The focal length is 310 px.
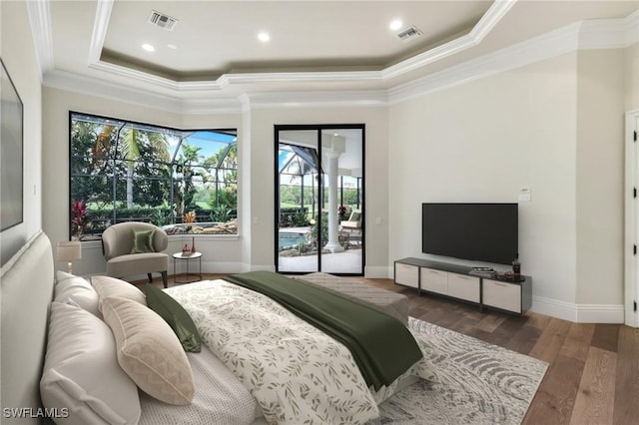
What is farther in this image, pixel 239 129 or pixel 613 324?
pixel 239 129

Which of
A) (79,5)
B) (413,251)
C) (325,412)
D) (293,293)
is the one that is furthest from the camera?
(413,251)

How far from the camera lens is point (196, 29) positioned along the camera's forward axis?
12.1 feet

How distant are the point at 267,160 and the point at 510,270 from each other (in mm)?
3905

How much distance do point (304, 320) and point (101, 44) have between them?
393cm

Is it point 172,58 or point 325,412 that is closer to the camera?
point 325,412

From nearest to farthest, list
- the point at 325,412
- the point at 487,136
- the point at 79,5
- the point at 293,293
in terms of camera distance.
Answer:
the point at 325,412, the point at 293,293, the point at 79,5, the point at 487,136

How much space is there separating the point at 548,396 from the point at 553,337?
1.12 metres

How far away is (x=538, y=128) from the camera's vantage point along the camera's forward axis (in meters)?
3.62

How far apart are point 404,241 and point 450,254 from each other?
2.78 ft

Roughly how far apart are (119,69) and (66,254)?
8.62 ft

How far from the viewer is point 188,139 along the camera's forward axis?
5742mm

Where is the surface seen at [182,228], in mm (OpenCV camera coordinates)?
(-2482, 298, 5680)

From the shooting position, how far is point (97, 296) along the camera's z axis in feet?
6.14

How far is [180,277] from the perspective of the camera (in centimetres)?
530

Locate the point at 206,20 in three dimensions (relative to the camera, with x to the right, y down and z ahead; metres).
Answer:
(-1.27, -2.15, 3.52)

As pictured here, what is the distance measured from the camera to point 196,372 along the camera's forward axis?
145cm

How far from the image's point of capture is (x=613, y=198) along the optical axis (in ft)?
10.8

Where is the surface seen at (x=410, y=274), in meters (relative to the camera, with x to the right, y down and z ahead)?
(1.28, 0.87, 4.39)

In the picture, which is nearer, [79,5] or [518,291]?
[79,5]

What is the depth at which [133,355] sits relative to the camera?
117 cm

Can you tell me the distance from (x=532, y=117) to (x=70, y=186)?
6181mm

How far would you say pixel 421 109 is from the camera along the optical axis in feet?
15.7
